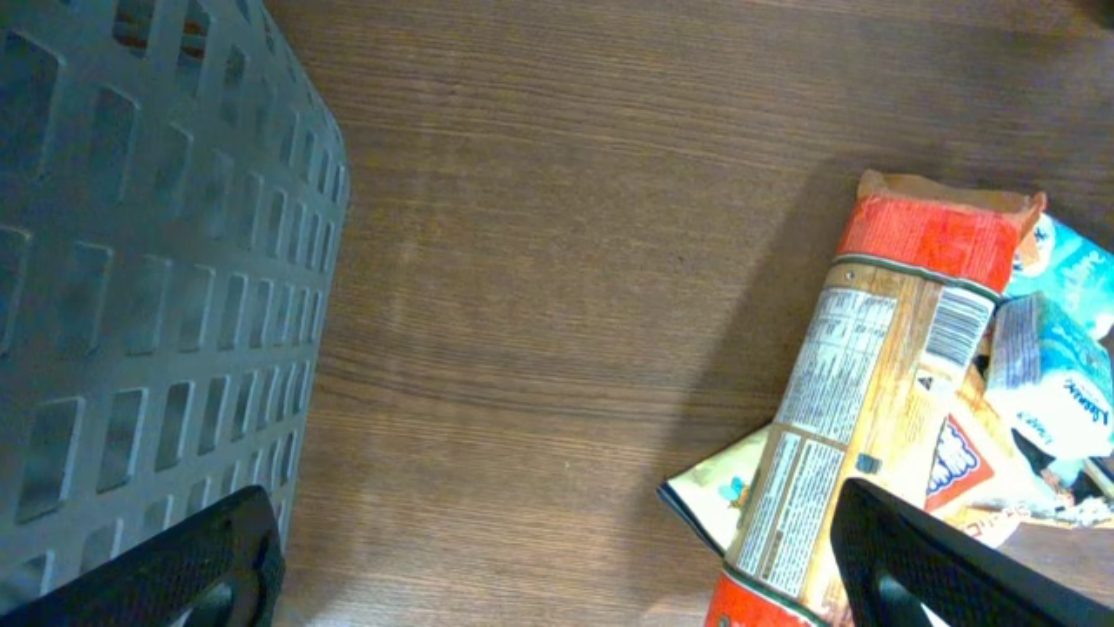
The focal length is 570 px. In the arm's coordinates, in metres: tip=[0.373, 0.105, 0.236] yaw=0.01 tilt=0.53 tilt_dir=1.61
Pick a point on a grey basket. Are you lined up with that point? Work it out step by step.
Grey basket: at (141, 262)
Going straight down, the gripper lands at: (562, 400)
Gap right in the image ≈ -0.116 m
Gap up in the image ≈ 0.051 m
Image right, in the arm's axes = (cos(yaw), sin(yaw)) = (cos(0.01), sin(0.01)) = (1.000, 0.010)
Image up, in the arm's axes = (-sin(yaw), cos(yaw)) = (-0.010, 1.000)
Move = gap right × image right + gap up × image up = -0.116 × (1.000, 0.010) + 0.051 × (-0.010, 1.000) = (-0.117, 0.050) m
Goal = tip + move = (0.373, 0.105) + (-0.117, 0.050) = (0.256, 0.155) m
Distance to move = √((-0.117)² + 0.050²) = 0.127 m
Lined up (within 0.02 m)? 0.127 ≥ 0.02, so no
